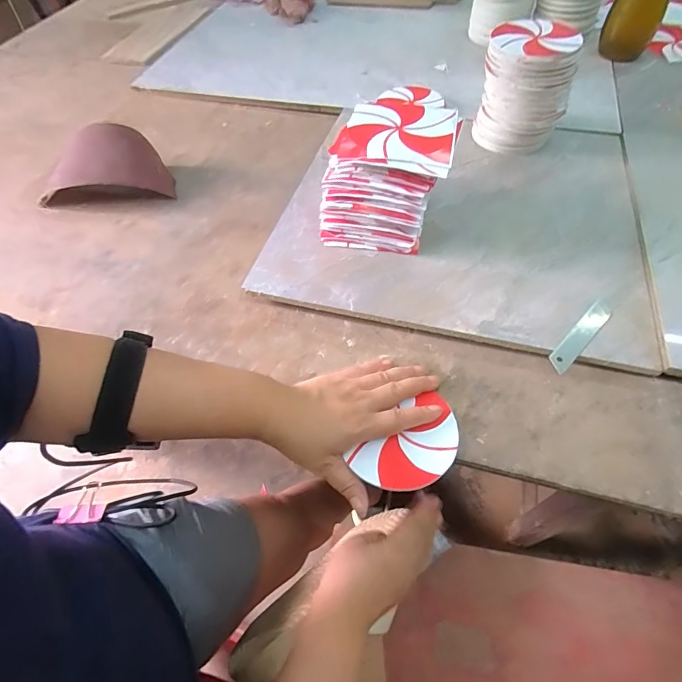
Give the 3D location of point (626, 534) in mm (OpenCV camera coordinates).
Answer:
(624, 424, 915)

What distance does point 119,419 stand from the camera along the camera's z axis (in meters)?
0.289

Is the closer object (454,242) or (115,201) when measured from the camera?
(454,242)

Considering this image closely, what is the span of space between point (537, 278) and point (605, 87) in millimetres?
436

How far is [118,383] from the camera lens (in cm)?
28.3

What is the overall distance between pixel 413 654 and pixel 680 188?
0.615 m

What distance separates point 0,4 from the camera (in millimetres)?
1865

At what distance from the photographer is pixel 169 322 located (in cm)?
43.9

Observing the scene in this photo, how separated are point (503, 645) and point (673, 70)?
2.839 feet

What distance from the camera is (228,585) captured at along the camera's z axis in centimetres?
43.3

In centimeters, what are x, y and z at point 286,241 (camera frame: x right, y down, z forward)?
(-6.2, -11.4, 48.0)

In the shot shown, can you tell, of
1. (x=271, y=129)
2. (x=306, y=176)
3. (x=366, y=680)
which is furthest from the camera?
(x=271, y=129)

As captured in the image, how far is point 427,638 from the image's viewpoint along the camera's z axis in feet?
1.519

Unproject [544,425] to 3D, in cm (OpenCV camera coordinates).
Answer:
(17.2, 7.1, 35.2)

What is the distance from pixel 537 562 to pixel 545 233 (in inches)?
14.97

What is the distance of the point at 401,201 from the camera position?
40.5cm

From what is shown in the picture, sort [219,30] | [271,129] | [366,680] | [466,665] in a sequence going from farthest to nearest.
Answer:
[219,30], [271,129], [466,665], [366,680]

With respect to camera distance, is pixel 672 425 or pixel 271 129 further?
pixel 271 129

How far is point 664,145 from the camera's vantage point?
1.826ft

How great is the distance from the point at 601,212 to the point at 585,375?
22.1 centimetres

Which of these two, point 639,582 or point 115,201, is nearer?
point 639,582

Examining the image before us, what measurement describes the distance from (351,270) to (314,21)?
2.257 feet

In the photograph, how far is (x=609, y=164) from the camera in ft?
1.760
